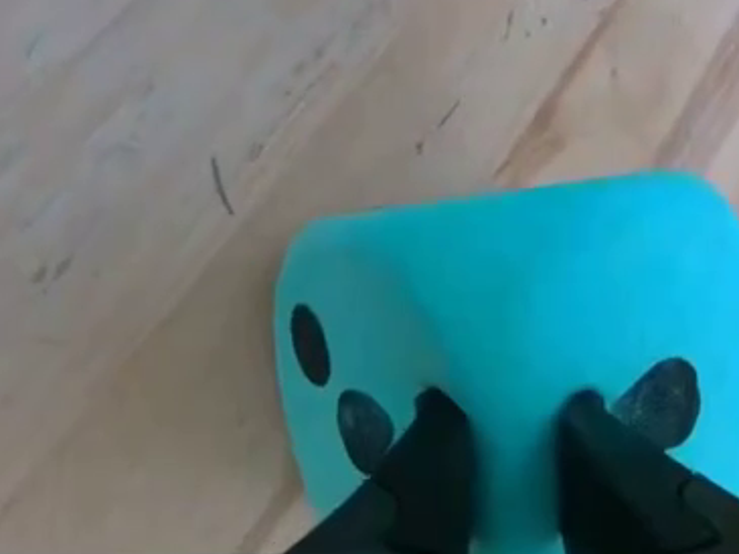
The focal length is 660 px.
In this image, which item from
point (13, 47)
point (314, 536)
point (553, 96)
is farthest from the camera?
point (553, 96)

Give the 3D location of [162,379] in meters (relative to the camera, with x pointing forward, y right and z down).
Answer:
(0.137, -0.041, 0.021)

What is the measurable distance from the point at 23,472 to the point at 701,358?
0.410 ft

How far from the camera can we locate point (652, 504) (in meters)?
0.063

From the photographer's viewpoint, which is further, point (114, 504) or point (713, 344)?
point (114, 504)

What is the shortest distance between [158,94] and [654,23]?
13.7cm

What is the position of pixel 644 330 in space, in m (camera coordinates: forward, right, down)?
(0.099, 0.043, 0.008)

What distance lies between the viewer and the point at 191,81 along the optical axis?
134 mm

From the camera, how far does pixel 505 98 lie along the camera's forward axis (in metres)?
0.164

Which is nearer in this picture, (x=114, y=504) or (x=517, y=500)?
(x=517, y=500)

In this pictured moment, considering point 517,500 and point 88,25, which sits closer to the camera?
point 517,500

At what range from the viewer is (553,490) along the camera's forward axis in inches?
3.52

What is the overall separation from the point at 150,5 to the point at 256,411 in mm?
84

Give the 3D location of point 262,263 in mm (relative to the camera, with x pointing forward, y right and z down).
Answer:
(143, -22, -3)

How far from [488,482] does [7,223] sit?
0.096 meters

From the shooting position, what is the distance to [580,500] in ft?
0.259

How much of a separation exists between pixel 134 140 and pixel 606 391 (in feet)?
0.321

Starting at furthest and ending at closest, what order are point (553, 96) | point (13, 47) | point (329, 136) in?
1. point (553, 96)
2. point (329, 136)
3. point (13, 47)

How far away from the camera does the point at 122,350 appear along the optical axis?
0.133m

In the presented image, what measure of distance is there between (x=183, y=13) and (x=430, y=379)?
0.088 metres

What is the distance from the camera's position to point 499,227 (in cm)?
10.1

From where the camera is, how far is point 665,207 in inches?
4.12

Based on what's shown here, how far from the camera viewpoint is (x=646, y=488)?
6.7cm
